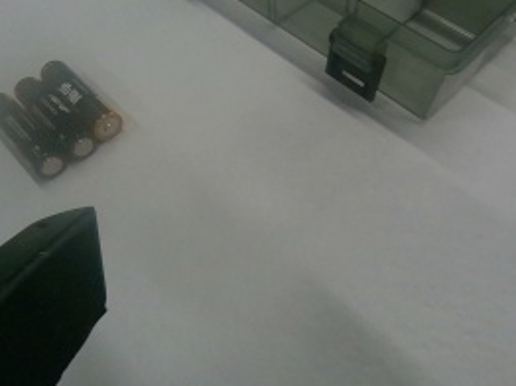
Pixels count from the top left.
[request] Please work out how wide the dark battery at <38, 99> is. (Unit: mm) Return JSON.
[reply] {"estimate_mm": 14}
